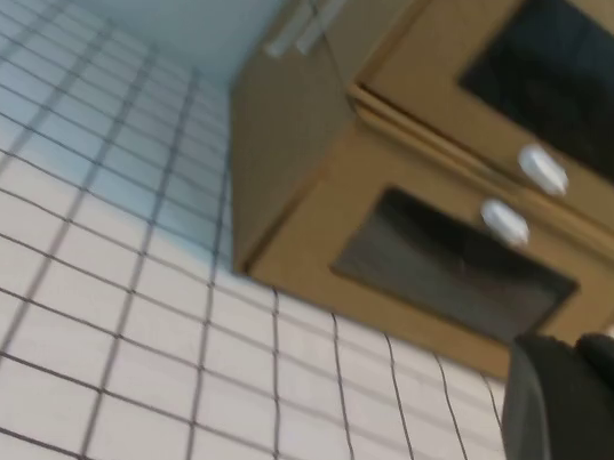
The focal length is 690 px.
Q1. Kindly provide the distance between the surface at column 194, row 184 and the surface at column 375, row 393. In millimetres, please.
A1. ~211 millimetres

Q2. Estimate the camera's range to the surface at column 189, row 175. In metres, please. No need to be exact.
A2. ~0.55 metres

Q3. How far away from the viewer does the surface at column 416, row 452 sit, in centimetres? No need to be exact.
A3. ~44 centimetres

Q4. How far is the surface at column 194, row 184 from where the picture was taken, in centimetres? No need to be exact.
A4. ~54 centimetres

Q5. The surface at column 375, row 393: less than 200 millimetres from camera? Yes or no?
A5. no

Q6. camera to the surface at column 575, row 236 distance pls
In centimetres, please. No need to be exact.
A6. ~51 centimetres

